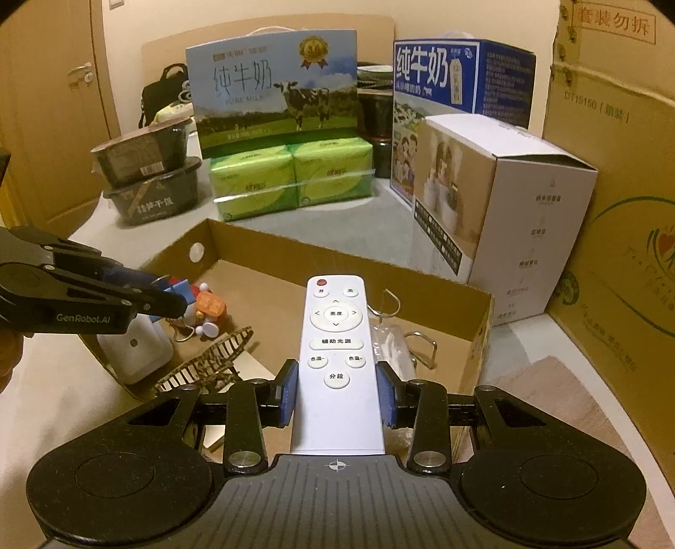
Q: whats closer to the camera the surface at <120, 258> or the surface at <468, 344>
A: the surface at <468, 344>
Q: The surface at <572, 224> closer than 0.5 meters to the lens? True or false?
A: true
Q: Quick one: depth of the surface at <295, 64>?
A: 0.400 meters
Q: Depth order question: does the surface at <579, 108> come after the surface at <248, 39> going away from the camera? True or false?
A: false
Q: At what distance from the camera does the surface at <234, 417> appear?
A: 0.074 meters
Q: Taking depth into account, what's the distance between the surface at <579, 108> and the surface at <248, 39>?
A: 0.452 meters
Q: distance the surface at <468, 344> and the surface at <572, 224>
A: 0.157 meters
